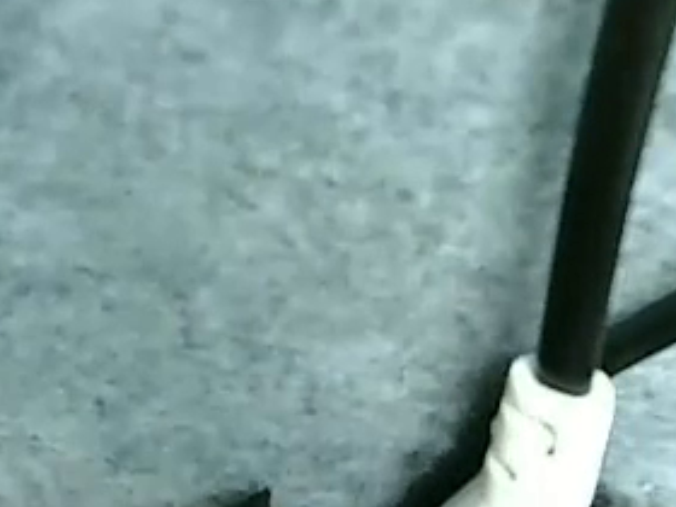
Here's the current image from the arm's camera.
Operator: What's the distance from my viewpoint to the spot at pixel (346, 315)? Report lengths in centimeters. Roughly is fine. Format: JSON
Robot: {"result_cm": 10}
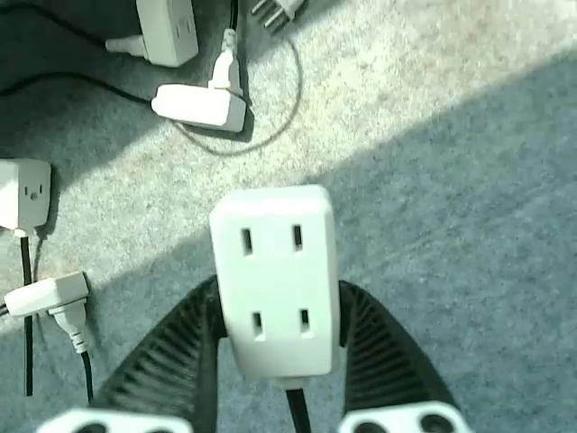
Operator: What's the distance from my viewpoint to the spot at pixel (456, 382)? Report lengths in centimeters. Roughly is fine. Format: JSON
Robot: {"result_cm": 26}
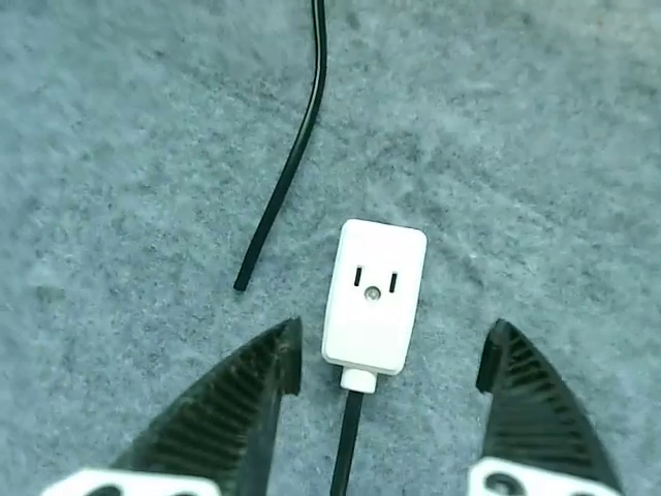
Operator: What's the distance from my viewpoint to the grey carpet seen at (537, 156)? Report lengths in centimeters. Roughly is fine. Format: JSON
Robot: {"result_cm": 18}
